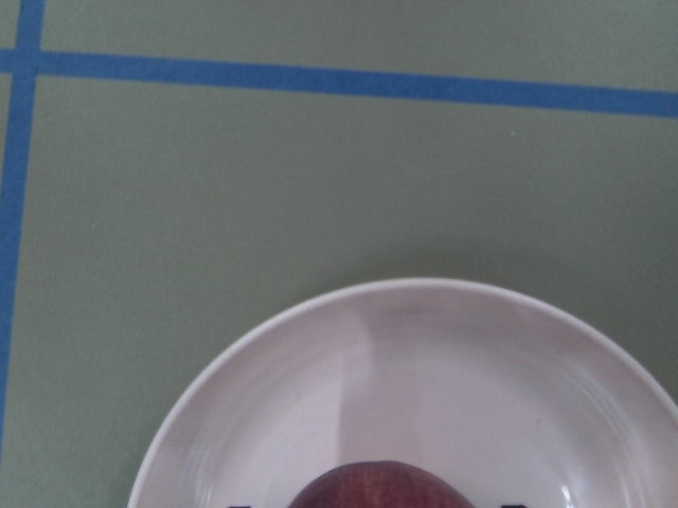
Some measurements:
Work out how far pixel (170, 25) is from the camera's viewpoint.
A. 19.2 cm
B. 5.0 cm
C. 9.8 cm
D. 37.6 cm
A.
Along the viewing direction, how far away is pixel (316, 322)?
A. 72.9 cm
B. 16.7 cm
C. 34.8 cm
B.
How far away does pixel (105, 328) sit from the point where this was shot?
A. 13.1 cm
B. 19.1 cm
B.
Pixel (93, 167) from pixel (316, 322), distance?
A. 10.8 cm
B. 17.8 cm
A.
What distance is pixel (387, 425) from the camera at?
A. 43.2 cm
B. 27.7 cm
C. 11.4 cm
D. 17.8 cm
D.
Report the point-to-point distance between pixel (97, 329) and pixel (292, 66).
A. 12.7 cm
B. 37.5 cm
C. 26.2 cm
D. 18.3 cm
A.
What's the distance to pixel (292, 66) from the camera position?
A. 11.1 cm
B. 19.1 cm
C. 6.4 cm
B.
